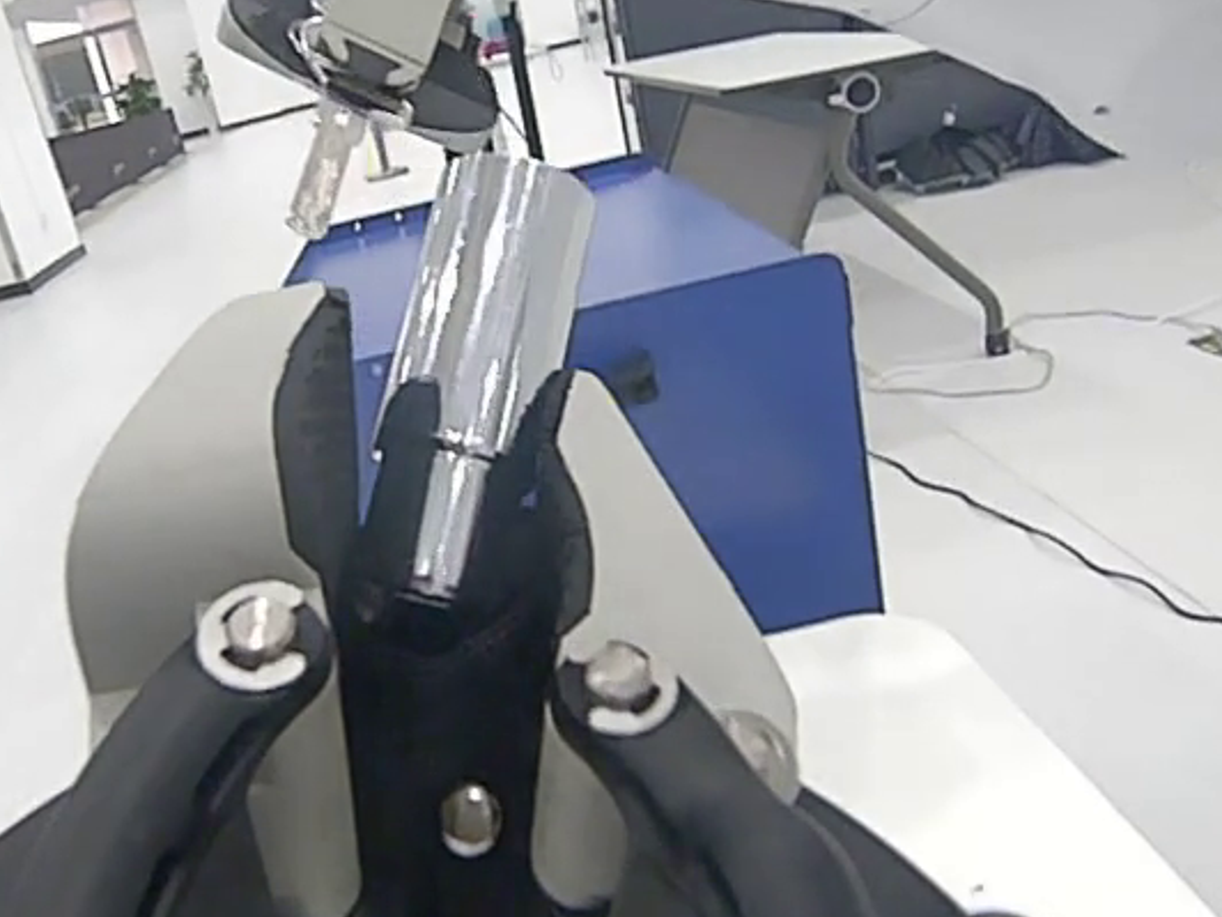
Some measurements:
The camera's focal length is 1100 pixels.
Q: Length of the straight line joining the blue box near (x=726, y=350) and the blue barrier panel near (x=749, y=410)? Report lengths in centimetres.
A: 4.5 centimetres
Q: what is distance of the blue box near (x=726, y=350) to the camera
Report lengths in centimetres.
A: 71.0 centimetres
